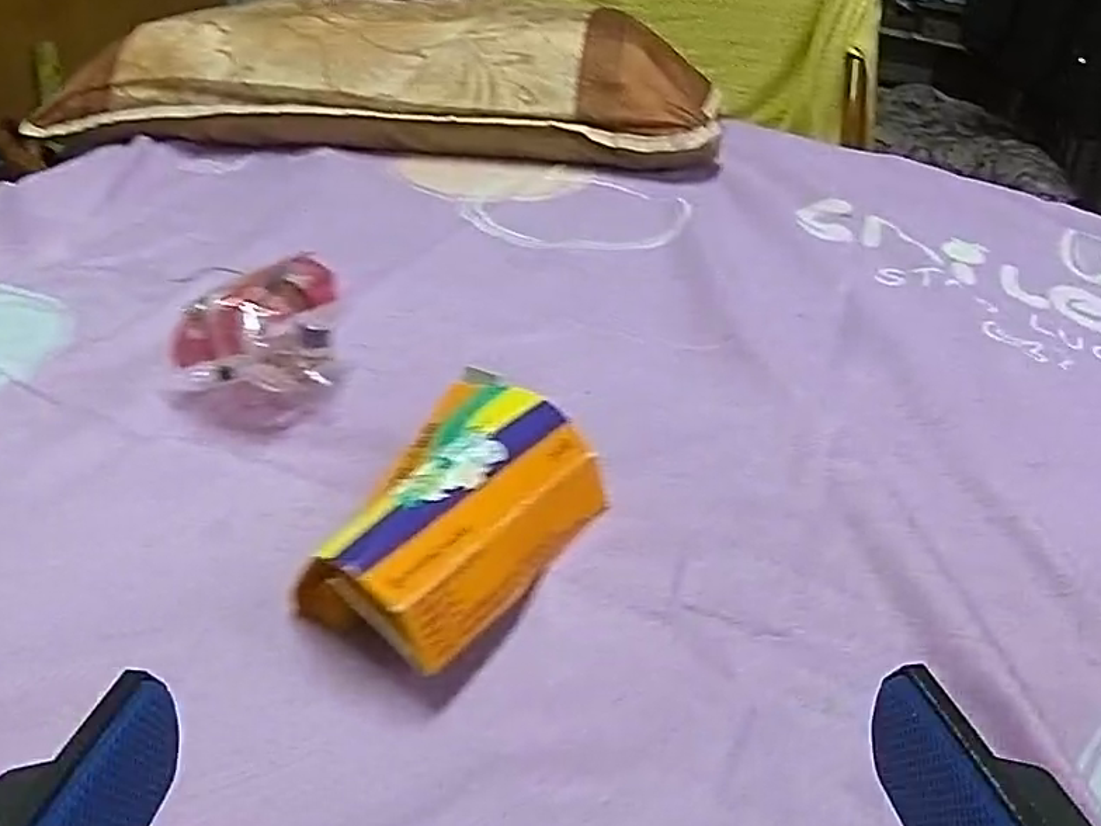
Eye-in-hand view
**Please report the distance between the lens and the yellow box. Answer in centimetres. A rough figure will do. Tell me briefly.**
Somewhere near 26 centimeters.

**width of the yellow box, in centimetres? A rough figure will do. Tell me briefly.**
Around 5 centimeters across.

